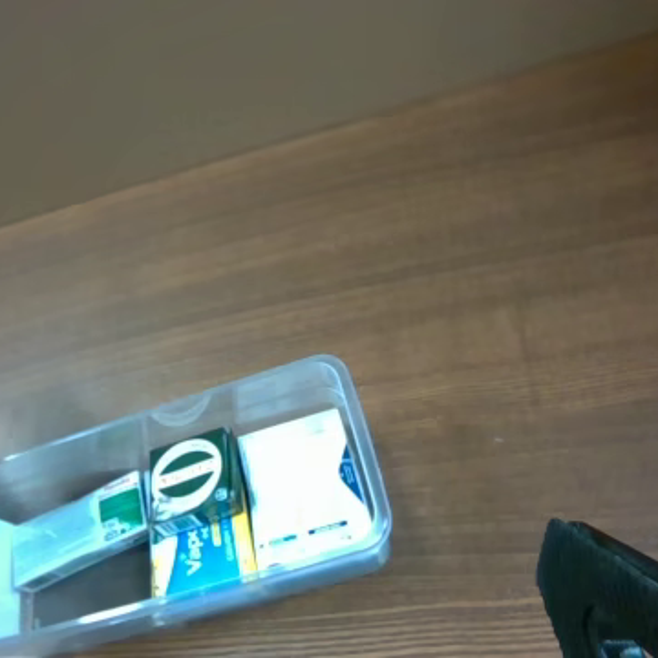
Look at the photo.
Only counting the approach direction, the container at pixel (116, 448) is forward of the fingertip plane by 316 mm.
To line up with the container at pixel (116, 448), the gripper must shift left.
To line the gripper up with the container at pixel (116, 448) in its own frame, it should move 125 mm to the left and 213 mm down.
